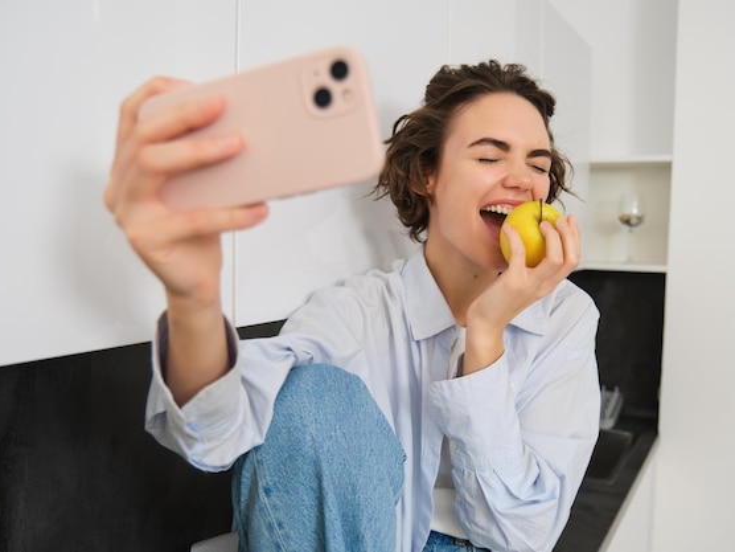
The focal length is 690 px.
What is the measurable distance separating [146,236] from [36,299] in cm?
22

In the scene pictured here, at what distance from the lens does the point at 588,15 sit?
7.93 ft

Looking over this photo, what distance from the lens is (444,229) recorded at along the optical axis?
1.16m

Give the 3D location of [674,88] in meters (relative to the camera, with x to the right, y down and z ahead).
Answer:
(0.96, -0.59, 2.16)

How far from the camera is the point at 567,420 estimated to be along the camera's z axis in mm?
1073

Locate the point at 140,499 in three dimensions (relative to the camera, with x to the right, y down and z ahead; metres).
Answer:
(-0.32, 0.31, 0.97)

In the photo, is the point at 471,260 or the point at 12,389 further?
the point at 471,260

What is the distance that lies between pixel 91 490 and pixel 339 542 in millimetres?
359

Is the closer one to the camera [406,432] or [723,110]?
[406,432]

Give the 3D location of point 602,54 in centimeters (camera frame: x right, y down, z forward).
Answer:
(82, -77, 241)

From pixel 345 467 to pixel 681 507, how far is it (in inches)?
71.1

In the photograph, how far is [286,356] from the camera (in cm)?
85

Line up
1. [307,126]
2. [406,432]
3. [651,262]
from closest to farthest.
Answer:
[307,126], [406,432], [651,262]

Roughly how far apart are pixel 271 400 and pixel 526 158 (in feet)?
2.02

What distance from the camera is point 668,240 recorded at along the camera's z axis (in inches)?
87.6

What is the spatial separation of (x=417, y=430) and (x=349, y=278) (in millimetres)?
267

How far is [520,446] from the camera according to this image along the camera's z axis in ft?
3.21

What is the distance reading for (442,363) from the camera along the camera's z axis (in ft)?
3.70

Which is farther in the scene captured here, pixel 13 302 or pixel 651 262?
pixel 651 262

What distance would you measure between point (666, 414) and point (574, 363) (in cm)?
122

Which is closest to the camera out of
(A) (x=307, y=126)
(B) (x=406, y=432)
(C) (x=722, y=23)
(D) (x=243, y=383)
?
(A) (x=307, y=126)

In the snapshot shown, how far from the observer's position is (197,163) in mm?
444

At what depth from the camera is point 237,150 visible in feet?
1.46
